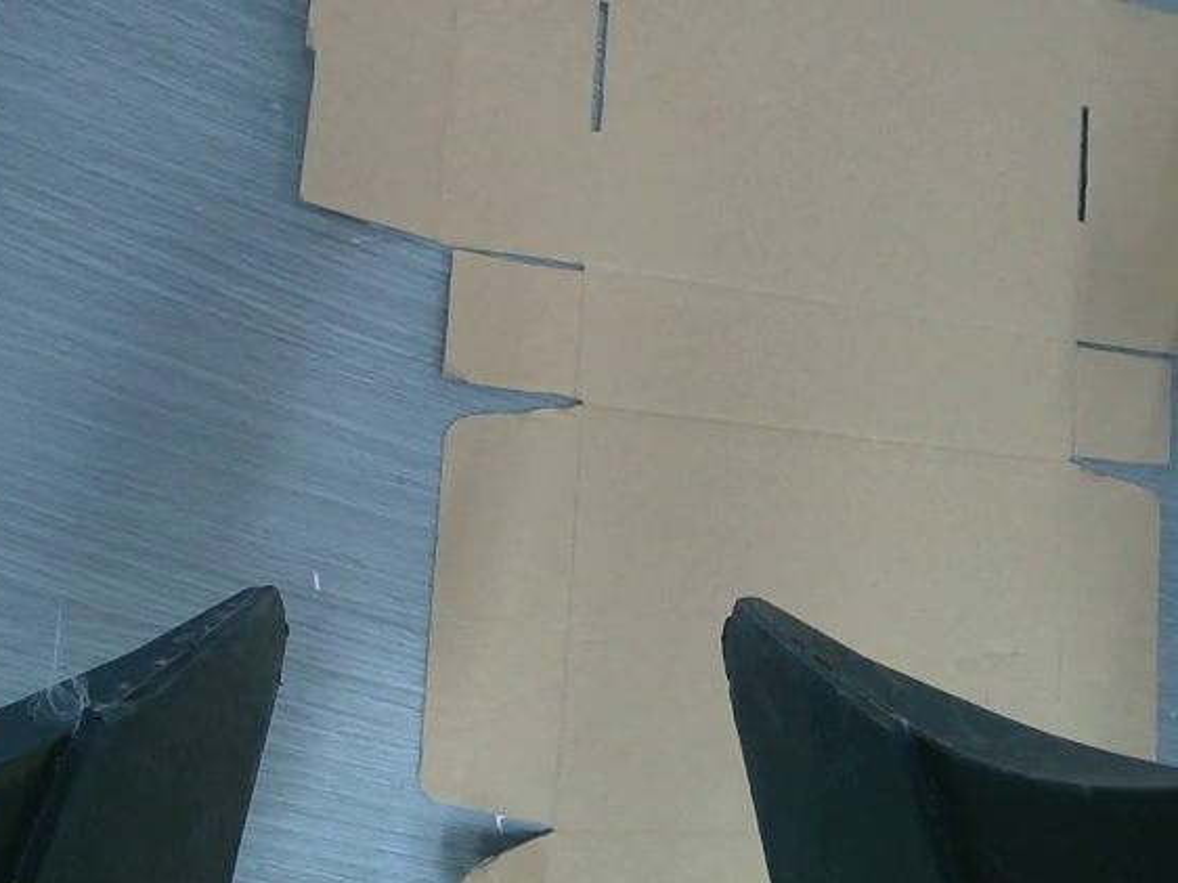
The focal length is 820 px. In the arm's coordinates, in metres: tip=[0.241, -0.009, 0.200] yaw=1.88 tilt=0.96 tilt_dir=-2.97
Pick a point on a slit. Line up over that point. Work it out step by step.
Slit: at (598, 99)
Going straight down, the gripper lands at: (404, 576)
Error right in the image: about 0.079 m
Error up in the image: about 0.209 m
Image right, in the arm's axes = (cos(yaw), sin(yaw)) = (cos(1.88), sin(1.88)) = (-0.304, 0.953)
Image up, in the arm's axes = (-sin(yaw), cos(yaw)) = (-0.953, -0.304)
Move = error right * image right + error up * image up = 0.079 * (-0.304, 0.953) + 0.209 * (-0.953, -0.304) = (-0.223, 0.012) m
Target = tip + move = (0.241, -0.009) + (-0.223, 0.012) = (0.018, 0.003) m
Length of the move = sqrt((-0.223)^2 + 0.012^2) = 0.223 m
Lined up before the move (within 0.02 m)? 0.223 >= 0.02, so no
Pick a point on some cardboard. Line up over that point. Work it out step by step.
Cardboard: at (849, 221)
Going straight down, the gripper lands at: (404, 576)
Error right in the image: about 0.203 m
Error up in the image: about 0.167 m
Image right, in the arm's axes = (cos(yaw), sin(yaw)) = (cos(1.88), sin(1.88)) = (-0.304, 0.953)
Image up, in the arm's axes = (-sin(yaw), cos(yaw)) = (-0.953, -0.304)
Move = error right * image right + error up * image up = 0.203 * (-0.304, 0.953) + 0.167 * (-0.953, -0.304) = (-0.221, 0.143) m
Target = tip + move = (0.241, -0.009) + (-0.221, 0.143) = (0.020, 0.134) m
Length of the move = sqrt((-0.221)^2 + 0.143^2) = 0.263 m
Lined up before the move (within 0.02 m)? 0.263 >= 0.02, so no
